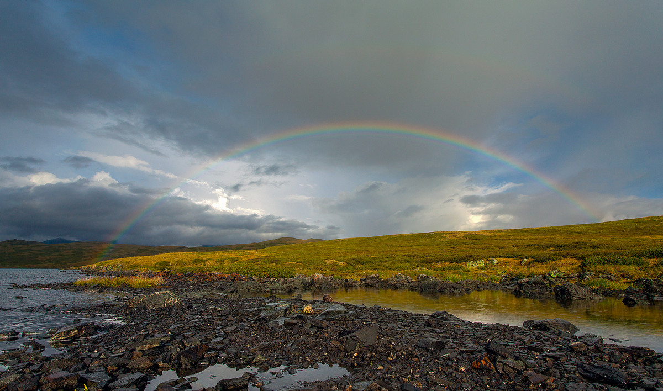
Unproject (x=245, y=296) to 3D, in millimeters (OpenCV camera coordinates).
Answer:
(-7994, 9434, 28344)

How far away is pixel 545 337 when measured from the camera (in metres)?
12.2

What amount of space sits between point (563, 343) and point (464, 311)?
8.57 metres

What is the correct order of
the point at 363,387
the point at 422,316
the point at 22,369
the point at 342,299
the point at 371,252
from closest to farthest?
the point at 363,387
the point at 22,369
the point at 422,316
the point at 342,299
the point at 371,252

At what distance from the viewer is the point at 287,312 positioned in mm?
16281

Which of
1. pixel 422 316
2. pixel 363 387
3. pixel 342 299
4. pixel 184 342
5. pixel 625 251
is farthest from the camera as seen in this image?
pixel 625 251

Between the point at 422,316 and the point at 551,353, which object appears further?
the point at 422,316

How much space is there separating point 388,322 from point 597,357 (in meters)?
7.80

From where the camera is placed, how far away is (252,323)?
48.5 feet

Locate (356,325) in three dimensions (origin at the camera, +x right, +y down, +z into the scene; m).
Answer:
(1.12, 5.93, 13.88)

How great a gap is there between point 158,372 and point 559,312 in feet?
73.1

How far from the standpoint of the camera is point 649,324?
15555mm

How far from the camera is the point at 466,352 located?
399 inches

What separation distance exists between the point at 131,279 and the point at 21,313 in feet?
74.5

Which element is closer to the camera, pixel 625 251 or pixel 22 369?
pixel 22 369

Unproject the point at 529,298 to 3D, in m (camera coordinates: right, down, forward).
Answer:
(17.02, 8.85, 26.17)

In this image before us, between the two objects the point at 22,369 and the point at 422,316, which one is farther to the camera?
the point at 422,316

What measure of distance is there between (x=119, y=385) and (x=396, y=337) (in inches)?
357

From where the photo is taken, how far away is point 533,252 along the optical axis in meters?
53.7

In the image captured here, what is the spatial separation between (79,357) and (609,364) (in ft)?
55.0

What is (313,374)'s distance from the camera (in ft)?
30.2

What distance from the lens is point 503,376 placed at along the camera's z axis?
834cm

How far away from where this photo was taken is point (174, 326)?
48.4 feet
